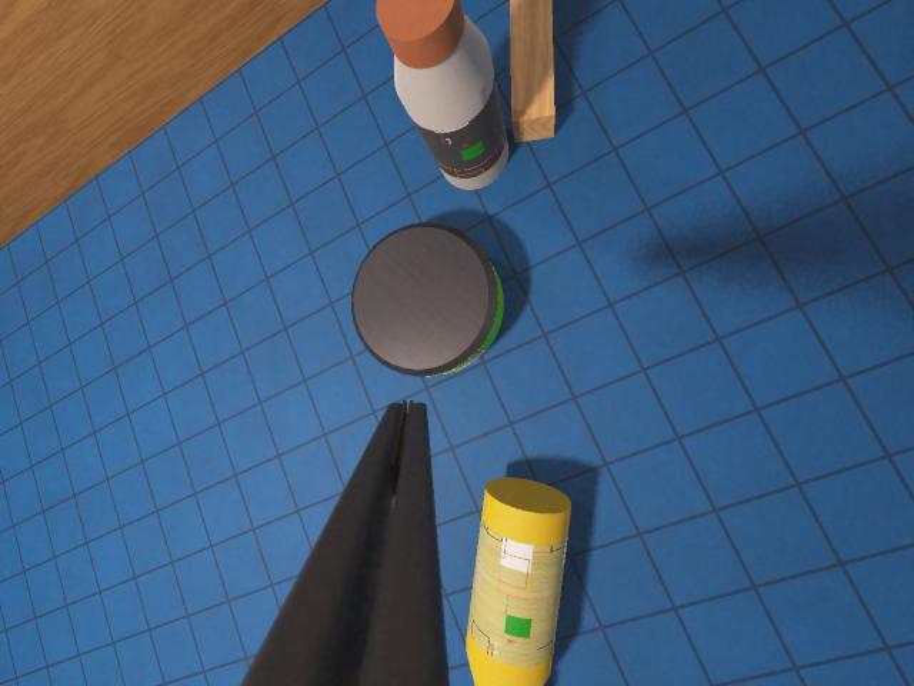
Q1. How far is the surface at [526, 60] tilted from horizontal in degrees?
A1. 0

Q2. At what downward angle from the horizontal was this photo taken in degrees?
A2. 76

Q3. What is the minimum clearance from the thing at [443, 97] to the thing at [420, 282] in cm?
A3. 3.3

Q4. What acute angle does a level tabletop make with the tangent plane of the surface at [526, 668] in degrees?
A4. 26

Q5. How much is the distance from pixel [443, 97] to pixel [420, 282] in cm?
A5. 8.4

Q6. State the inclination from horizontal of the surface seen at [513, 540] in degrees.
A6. 9

